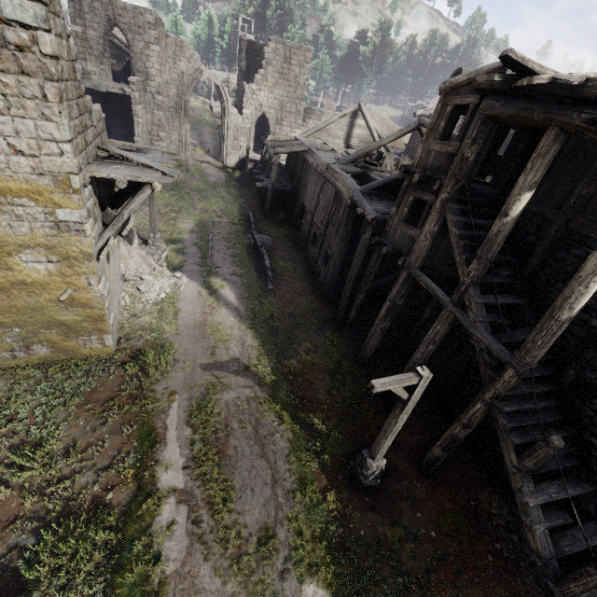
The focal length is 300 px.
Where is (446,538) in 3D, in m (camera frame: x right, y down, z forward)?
(4.18, 6.79, 8.44)

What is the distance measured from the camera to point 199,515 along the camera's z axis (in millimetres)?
7719

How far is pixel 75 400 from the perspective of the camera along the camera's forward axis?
9.52m

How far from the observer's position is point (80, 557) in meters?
6.99

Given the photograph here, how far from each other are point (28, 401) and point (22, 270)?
4.14m

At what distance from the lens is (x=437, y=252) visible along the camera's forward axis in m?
10.4

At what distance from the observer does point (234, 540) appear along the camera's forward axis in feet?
24.4

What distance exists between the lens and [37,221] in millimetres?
8070

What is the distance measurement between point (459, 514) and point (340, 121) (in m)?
26.5

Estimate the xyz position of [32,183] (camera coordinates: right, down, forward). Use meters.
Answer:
(-6.75, -2.92, 7.56)

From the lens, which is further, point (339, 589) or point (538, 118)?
point (339, 589)

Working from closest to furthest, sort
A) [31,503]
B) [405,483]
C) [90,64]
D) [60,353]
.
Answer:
[31,503], [405,483], [60,353], [90,64]

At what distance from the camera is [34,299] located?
9180 mm

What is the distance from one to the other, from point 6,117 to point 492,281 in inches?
503

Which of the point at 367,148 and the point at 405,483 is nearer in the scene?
the point at 405,483

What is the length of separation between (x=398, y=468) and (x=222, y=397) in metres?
6.42

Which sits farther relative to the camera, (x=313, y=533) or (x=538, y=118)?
(x=313, y=533)

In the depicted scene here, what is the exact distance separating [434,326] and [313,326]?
6.37 metres

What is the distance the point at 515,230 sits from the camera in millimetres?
9438

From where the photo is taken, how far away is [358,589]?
721cm

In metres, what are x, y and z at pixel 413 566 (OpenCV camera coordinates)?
(3.02, 7.02, 7.82)

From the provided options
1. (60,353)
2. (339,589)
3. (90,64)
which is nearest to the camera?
(339,589)

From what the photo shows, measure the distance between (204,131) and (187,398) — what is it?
3900cm
